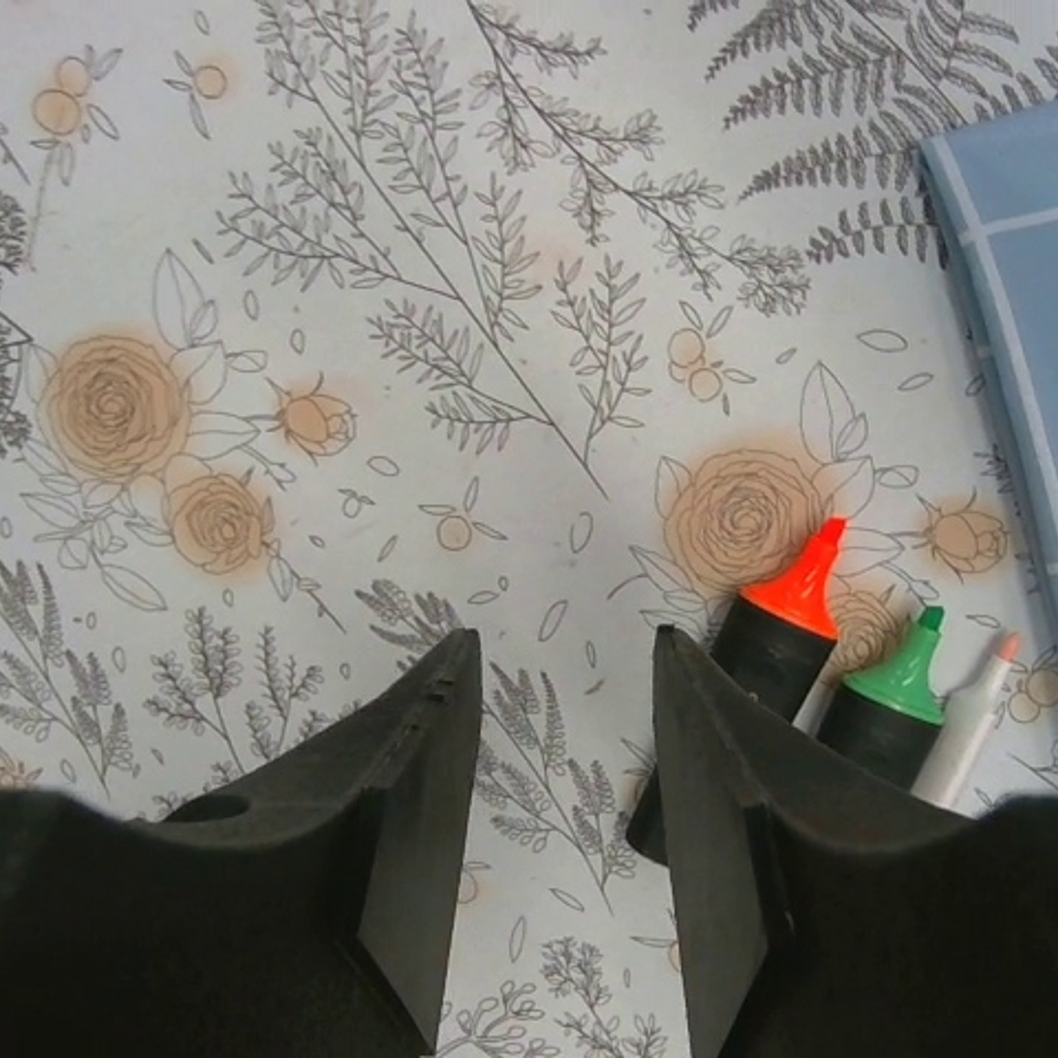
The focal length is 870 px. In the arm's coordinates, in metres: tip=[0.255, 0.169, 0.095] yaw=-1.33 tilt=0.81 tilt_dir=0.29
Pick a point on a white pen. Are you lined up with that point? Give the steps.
White pen: pixel (973, 706)
Spot straight below the gripper: (585, 592)
Offset right in the picture ≈ 0.099 m
Offset up in the picture ≈ -0.028 m
Picture right, in the arm's axes = (cos(yaw), sin(yaw)) = (cos(-1.33), sin(-1.33)) = (0.238, -0.971)
Picture up, in the arm's axes = (-sin(yaw), cos(yaw)) = (0.971, 0.238)
Move = offset right × picture right + offset up × picture up = 0.099 × (0.238, -0.971) + (-0.028) × (0.971, 0.238) = (-0.004, -0.103) m
Goal = tip + move = (0.255, 0.169) + (-0.004, -0.103) = (0.251, 0.066) m
Length of the move = √((-0.004)² + (-0.103)²) = 0.103 m
Lined up (within 0.02 m)? 0.103 ≥ 0.02, so no
